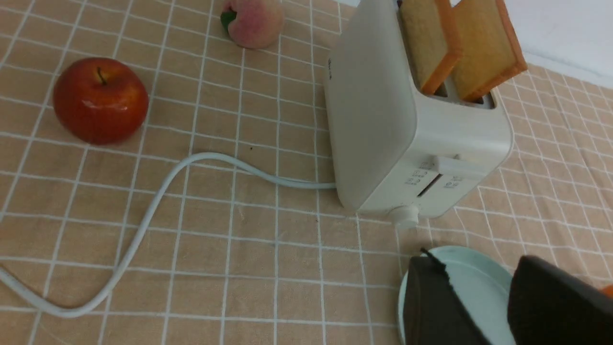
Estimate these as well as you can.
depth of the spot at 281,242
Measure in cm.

around 45.3cm

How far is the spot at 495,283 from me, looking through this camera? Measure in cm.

around 52.6cm

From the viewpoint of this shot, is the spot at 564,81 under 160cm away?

yes

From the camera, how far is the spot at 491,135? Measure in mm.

around 392mm

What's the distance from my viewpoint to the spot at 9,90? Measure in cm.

around 41.4cm

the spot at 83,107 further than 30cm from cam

yes

